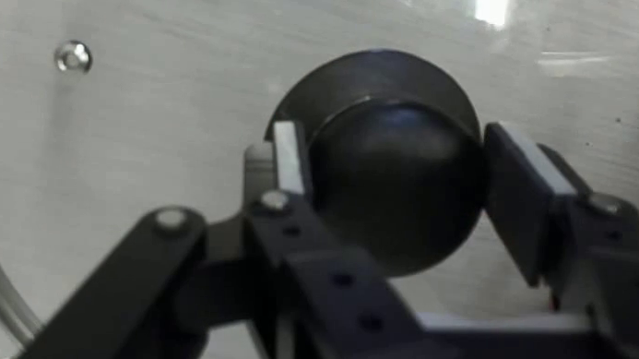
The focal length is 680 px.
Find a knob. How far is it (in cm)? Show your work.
Location: (402, 206)
Edge pixels: (344, 55), (442, 261)
Span in pixels = √((442 − 344)² + (261 − 55)²) = 228 px
True span ≈ 5.6 cm
Depth = focal length × true span / span in pixels = 680 × 5.6 / 228 = 16.7 cm
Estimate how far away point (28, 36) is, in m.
0.319
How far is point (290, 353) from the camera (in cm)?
10.5
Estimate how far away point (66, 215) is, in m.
0.352
